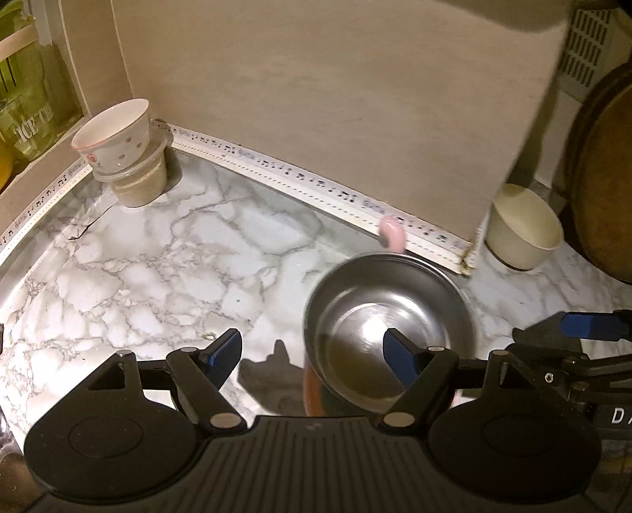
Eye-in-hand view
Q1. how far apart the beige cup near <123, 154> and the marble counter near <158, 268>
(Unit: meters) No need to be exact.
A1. 0.14

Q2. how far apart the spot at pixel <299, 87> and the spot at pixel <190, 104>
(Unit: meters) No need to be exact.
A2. 0.16

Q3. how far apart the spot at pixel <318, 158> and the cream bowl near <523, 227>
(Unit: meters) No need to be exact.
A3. 0.31

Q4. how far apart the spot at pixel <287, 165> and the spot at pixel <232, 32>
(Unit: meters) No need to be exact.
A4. 0.15

